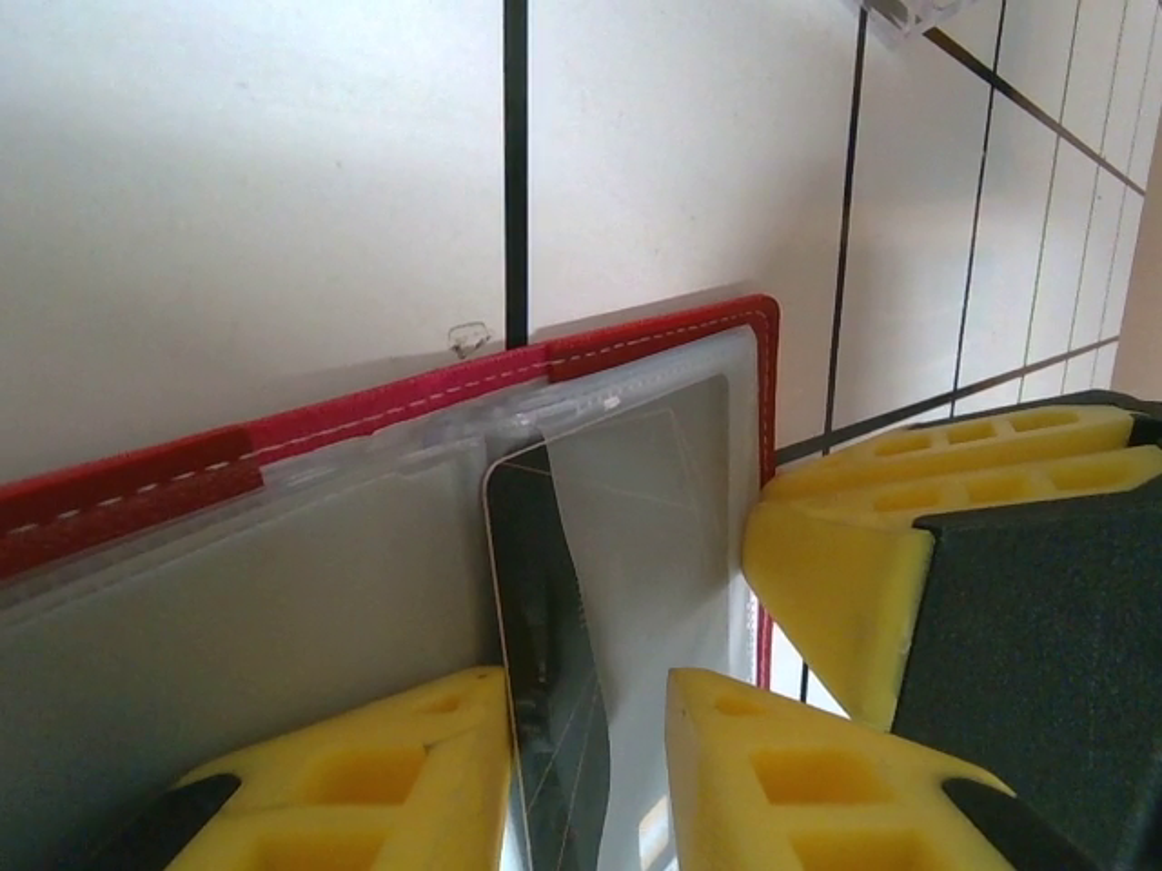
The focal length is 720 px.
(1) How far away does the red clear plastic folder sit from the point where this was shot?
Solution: ~2.6 in
